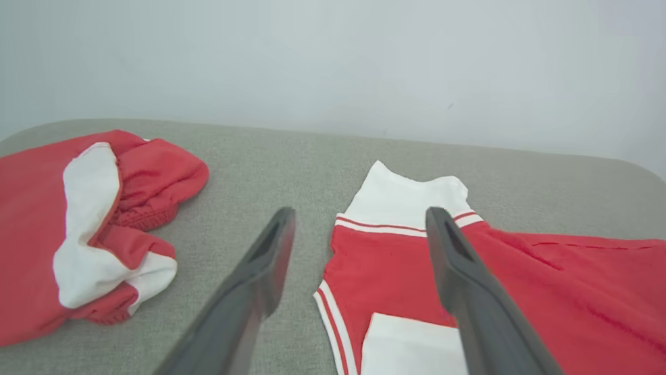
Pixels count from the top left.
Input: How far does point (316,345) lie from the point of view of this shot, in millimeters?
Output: 232 mm
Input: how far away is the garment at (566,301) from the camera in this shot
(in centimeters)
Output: 28.3 cm
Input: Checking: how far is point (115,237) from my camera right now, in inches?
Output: 9.4 in
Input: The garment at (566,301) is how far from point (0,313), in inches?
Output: 16.6 in
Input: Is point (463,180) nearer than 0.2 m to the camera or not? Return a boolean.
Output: false
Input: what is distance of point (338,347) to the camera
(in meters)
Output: 0.229 m
